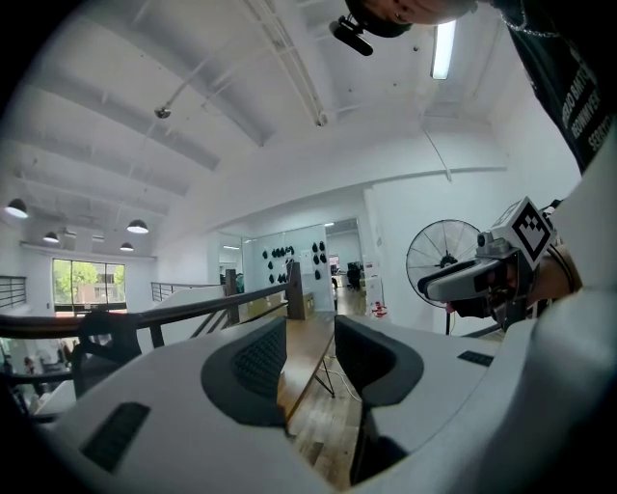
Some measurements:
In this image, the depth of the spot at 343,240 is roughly 664cm.
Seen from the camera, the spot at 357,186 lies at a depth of 175cm.
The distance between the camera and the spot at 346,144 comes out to 182cm.
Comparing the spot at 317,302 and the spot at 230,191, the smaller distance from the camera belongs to the spot at 230,191.
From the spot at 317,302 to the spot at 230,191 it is 330cm.
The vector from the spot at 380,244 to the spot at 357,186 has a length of 93cm.
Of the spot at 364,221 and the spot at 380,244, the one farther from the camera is the spot at 364,221.
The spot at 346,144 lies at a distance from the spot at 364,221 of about 204cm.
